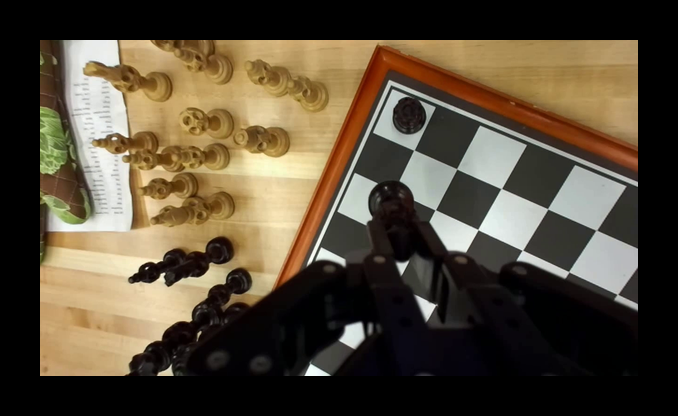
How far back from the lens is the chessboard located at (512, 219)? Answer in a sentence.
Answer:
The chessboard located at (512, 219) is at a depth of 289 millimeters.
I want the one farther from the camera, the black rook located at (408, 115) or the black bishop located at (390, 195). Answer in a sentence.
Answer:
Of the two, the black rook located at (408, 115) and the black bishop located at (390, 195), the farther is the black rook.
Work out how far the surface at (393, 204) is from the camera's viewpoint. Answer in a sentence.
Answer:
The photo places the surface at (393, 204) at a depth of 183 millimeters.
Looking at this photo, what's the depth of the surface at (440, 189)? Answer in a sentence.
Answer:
The surface at (440, 189) is at a depth of 300 millimeters.
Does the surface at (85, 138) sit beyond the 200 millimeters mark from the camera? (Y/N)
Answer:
Y
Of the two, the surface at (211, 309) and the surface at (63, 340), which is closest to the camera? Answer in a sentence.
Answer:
Comparing the surface at (211, 309) and the surface at (63, 340), the smaller distance from the camera belongs to the surface at (211, 309).
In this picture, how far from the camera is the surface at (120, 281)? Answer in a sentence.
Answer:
The camera depth at the surface at (120, 281) is 421 millimeters.
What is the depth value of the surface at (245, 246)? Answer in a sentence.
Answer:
The camera's distance to the surface at (245, 246) comes out to 373 millimeters.
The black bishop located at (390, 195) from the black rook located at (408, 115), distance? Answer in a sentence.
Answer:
The estimated distance from the black rook located at (408, 115) to the black bishop located at (390, 195) is 82 millimeters.
